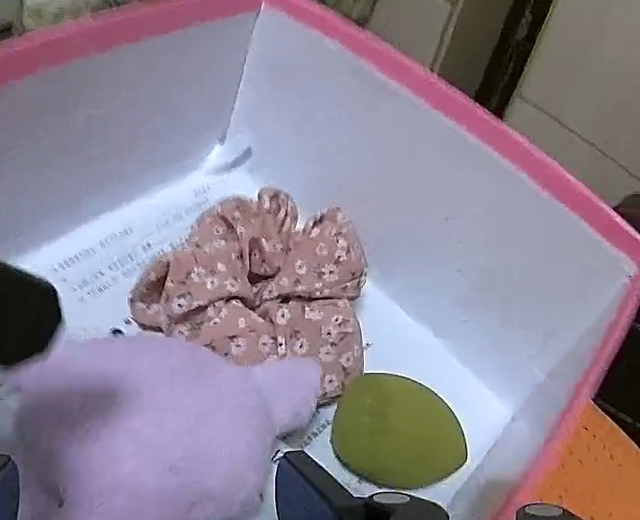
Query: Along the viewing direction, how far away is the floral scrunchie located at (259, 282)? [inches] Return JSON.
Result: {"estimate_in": 11.0}
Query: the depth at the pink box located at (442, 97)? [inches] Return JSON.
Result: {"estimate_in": 10.7}
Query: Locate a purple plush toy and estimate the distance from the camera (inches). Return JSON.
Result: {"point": [147, 487], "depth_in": 6.6}
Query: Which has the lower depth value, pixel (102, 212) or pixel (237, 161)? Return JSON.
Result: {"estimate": "pixel (102, 212)"}
